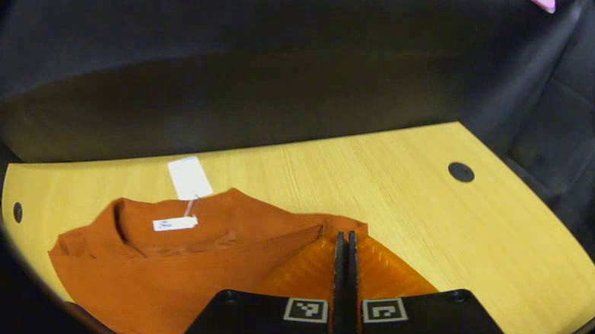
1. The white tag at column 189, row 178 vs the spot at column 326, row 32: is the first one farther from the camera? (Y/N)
Y
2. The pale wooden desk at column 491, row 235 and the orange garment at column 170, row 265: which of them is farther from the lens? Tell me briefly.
the pale wooden desk
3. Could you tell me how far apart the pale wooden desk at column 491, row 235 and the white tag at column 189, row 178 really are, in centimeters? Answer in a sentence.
It comes to 40.8 cm.
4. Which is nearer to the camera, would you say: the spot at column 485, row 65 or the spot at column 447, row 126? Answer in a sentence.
The spot at column 485, row 65 is the nearer one.
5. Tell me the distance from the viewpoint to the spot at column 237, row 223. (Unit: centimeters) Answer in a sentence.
The depth is 25.6 cm.
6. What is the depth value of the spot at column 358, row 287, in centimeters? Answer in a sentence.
The camera is 8.9 cm from the spot at column 358, row 287.
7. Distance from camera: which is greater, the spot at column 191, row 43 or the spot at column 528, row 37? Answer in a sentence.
My answer is the spot at column 528, row 37.
